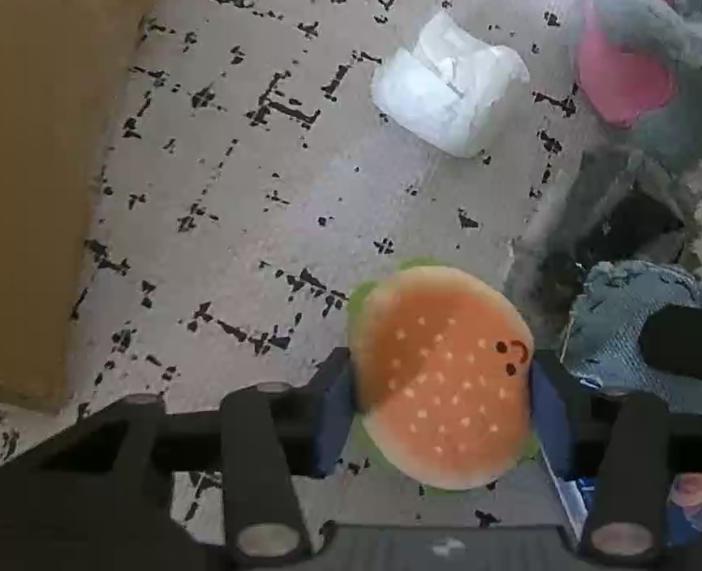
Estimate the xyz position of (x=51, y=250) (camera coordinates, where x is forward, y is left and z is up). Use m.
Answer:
(0.146, 0.080, 0.007)

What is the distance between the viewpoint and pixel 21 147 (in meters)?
0.12

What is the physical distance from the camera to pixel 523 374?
13.4 cm

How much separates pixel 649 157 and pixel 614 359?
88 millimetres

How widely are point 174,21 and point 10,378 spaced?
0.14m

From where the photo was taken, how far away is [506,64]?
176mm

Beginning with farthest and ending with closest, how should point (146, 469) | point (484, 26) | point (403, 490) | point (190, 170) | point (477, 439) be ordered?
point (484, 26)
point (190, 170)
point (403, 490)
point (477, 439)
point (146, 469)

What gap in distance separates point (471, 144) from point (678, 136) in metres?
0.07

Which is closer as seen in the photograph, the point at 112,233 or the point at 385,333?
the point at 385,333

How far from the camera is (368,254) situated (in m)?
0.18

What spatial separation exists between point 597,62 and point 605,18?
0.02 m

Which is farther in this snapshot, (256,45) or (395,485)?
(256,45)

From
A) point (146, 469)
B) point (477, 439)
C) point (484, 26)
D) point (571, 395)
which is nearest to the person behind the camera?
point (146, 469)

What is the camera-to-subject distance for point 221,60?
0.658 feet

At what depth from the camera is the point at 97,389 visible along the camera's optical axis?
16.3 cm

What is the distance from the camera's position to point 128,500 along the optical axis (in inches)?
2.72

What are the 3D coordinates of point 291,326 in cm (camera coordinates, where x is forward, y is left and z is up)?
(17.4, 1.7, -1.2)

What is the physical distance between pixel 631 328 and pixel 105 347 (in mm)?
145

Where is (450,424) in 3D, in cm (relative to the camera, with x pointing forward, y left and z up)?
(13.3, -2.2, -3.2)

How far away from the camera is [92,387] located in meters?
0.16

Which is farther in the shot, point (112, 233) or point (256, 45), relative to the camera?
point (256, 45)

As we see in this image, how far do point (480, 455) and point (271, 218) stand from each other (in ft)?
0.31

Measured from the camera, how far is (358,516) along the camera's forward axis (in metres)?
0.16
